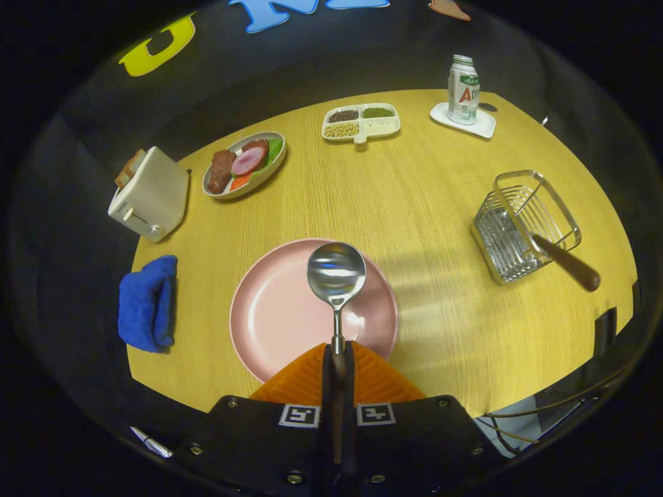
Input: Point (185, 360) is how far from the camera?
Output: 281 mm
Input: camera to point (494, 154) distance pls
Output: 284 mm
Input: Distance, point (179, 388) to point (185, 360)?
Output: 79 mm
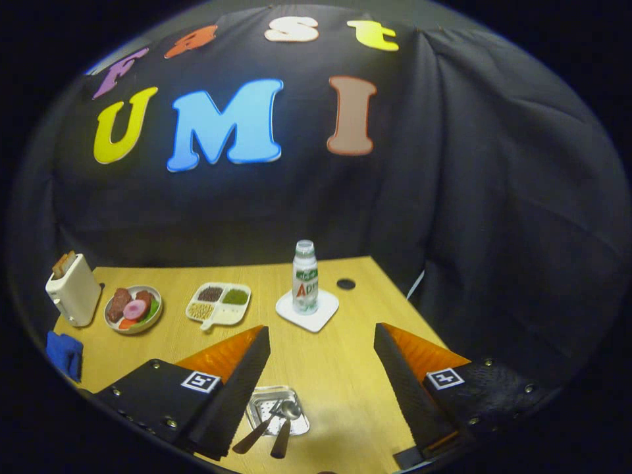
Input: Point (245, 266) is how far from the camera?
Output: 694 mm
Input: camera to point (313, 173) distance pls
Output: 610 mm
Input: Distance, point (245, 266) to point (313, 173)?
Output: 407 mm
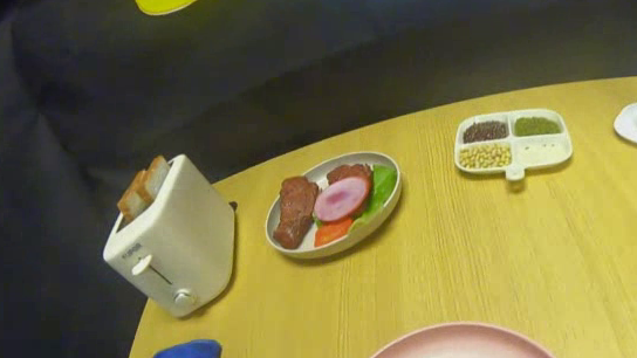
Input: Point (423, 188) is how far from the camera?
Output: 489 mm
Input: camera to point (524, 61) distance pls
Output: 582 mm
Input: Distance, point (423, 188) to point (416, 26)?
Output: 326 mm
